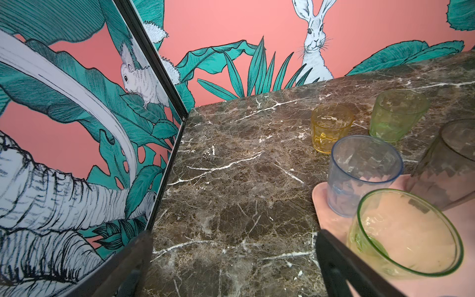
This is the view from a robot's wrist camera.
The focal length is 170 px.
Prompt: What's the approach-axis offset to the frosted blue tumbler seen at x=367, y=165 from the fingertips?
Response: Still 16.3 cm.

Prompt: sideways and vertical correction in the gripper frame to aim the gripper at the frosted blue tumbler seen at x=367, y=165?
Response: It's 22.1 cm right and 6.3 cm down.

